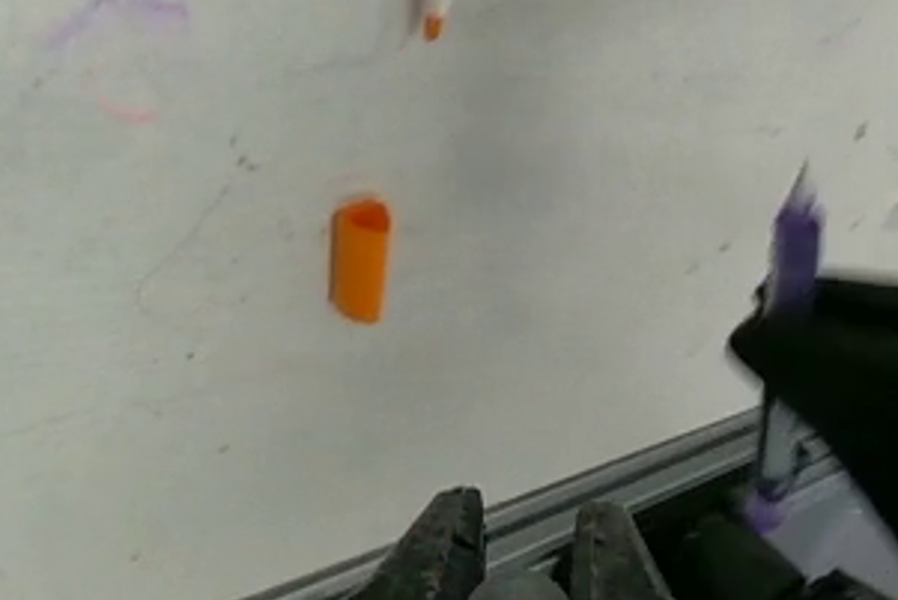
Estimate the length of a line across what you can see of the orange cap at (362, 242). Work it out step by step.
True span ≈ 3.1 cm
Edge pixels: (362, 198), (362, 320)
Span in the image = 320 - 198 = 122 px
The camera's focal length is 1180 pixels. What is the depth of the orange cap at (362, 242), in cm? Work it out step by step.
Distance from the camera = focal length · true span / span in the image = 1180 · 3.1 / 122 = 30.0 cm
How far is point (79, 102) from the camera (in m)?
0.209
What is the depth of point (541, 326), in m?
0.376
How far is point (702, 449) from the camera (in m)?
0.554
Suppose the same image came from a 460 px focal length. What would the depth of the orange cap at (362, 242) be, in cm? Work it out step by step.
Distance from the camera = focal length · true span / span in the image = 460 · 3.1 / 122 = 11.7 cm
